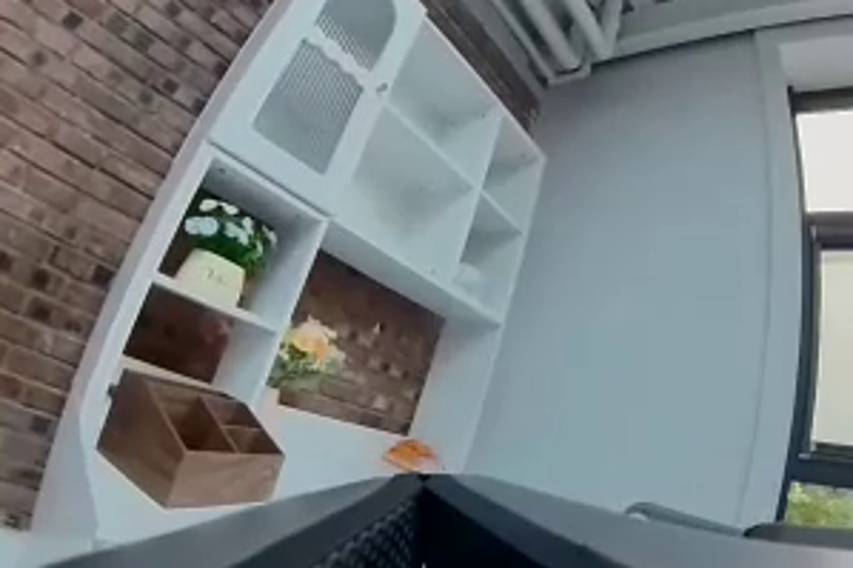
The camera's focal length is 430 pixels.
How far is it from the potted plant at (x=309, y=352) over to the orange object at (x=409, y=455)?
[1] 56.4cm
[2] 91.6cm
[1] 56.4cm
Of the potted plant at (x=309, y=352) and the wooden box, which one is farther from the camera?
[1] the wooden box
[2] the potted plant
[2] the potted plant
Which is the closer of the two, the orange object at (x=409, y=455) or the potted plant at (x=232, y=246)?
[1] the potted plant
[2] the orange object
[1] the potted plant
